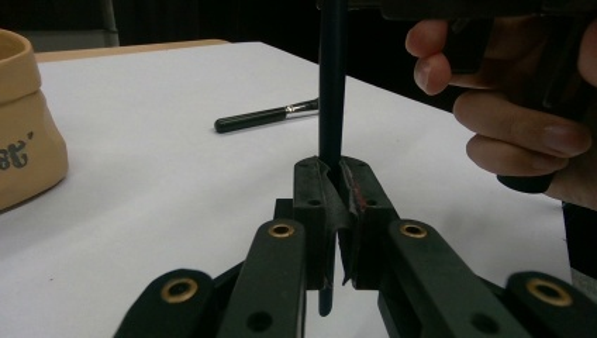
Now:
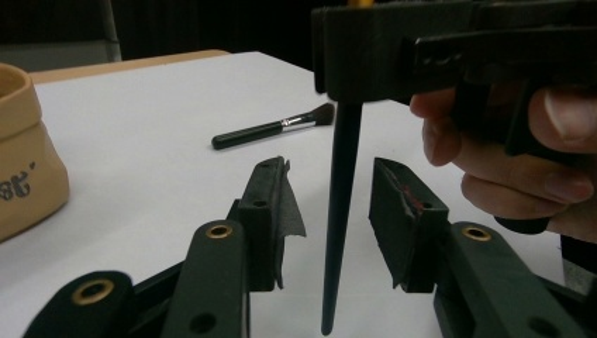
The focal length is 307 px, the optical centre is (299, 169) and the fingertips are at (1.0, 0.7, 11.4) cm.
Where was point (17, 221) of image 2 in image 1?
[14, 193]
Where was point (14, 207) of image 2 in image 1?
[11, 178]
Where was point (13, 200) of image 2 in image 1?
[9, 170]
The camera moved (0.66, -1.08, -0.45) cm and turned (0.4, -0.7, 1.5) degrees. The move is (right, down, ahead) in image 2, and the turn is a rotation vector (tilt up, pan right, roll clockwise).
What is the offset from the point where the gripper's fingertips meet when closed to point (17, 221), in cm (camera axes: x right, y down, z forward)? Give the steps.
Same point in image 1: (14, 193)
Lens distortion: small
With the camera's turn undone = (14, 193) rotated by (-0.4, 0.7, -1.5) degrees = (21, 202)
Parallax in y = 202 - 221 = -19 px
Pixels from centre = 202 - 169 = 33 px
Depth = (focal length * move down - pixels from centre * move ahead) / parallax = (307 * (-1.08) - 33 * (-0.45)) / (-19) = (-331.56 - (-14.85)) / (-19) = -316.71 / (-19) = 16.7 cm
Right of the camera ≈ -15.5 cm
Down from the camera ≈ 2.9 cm
Offset = (right, down, depth) - fingertips = (-15.5, 2.9, 16.7) - (1.0, 0.7, 11.4) = (-16.5, 2.2, 5.3) cm
Would the fingertips close on that exact spot? no
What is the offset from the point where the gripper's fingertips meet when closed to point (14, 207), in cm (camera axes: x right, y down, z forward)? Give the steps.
Same point in image 1: (11, 178)
Lens distortion: small
With the camera's turn undone = (11, 178) rotated by (-0.4, 0.7, -1.5) degrees = (18, 187)
Parallax in y = 187 - 207 = -20 px
Pixels from centre = 187 - 169 = 18 px
Depth = (focal length * move down - pixels from centre * move ahead) / parallax = (307 * (-1.08) - 18 * (-0.45)) / (-20) = (-331.56 - (-8.1)) / (-20) = -323.46 / (-20) = 16.2 cm
Right of the camera ≈ -15.2 cm
Down from the camera ≈ 2.0 cm
Offset = (right, down, depth) - fingertips = (-15.2, 2.0, 16.2) - (1.0, 0.7, 11.4) = (-16.2, 1.3, 4.8) cm
Would the fingertips close on that exact spot? no
